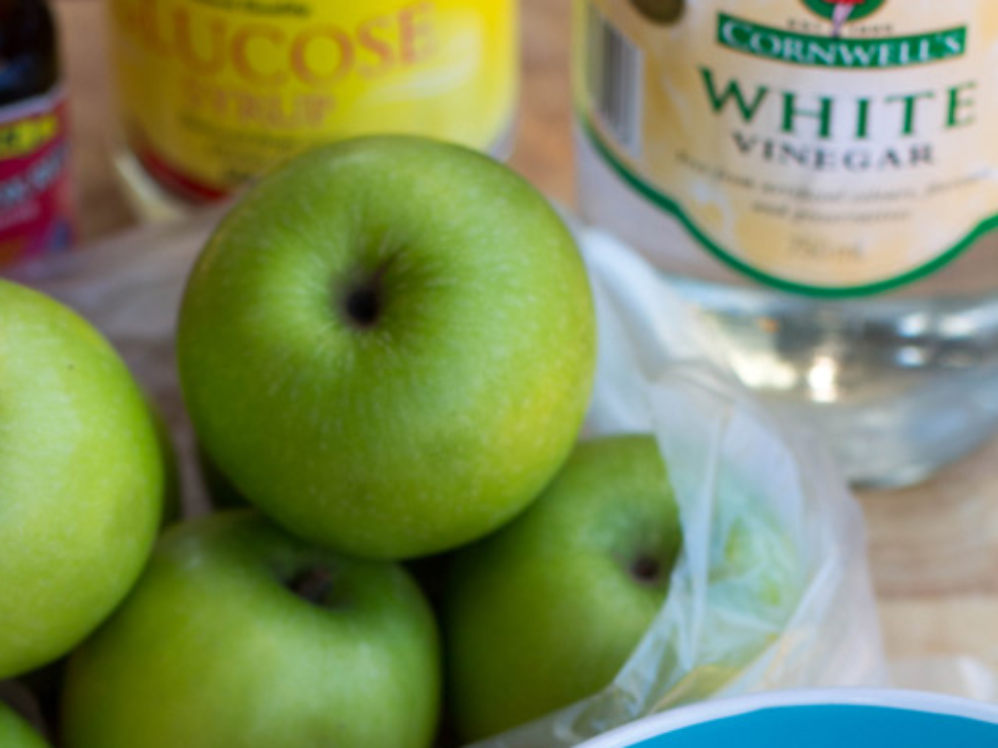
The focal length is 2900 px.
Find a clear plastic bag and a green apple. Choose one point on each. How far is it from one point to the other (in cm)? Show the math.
Clear plastic bag: pixel (694, 649), depth ≈ 52.5 cm
Green apple: pixel (387, 346), depth ≈ 50.5 cm
Gap in the image plane ≈ 7.6 cm
Depth gap = 52.5 - 50.5 = 2.0 cm
Distance = sqrt(gap in the image plane^2 + depth gap^2) = sqrt(7.6^2 + 2.0^2) = 7.9 cm
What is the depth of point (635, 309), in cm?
58.1
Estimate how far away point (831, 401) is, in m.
0.632
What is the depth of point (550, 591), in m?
0.526
